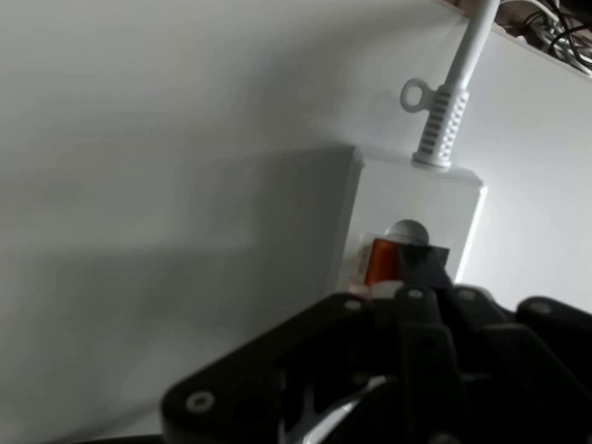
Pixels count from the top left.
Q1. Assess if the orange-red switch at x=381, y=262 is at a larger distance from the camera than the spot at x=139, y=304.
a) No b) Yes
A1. a

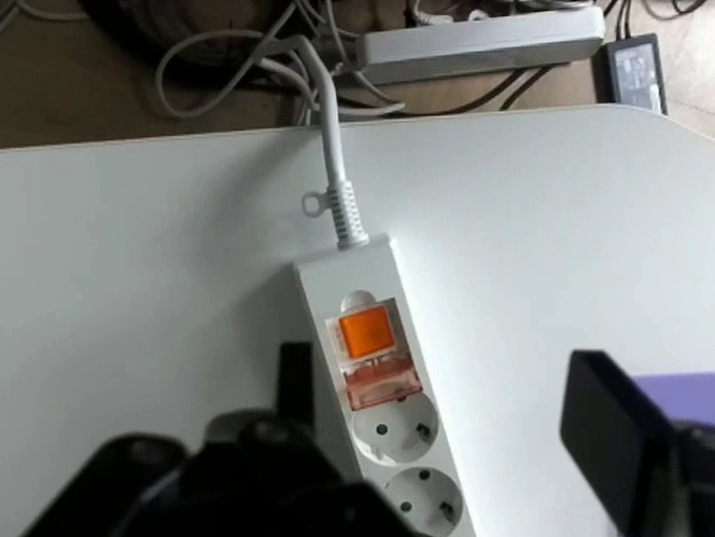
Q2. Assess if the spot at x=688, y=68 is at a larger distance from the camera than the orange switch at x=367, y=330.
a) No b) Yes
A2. b

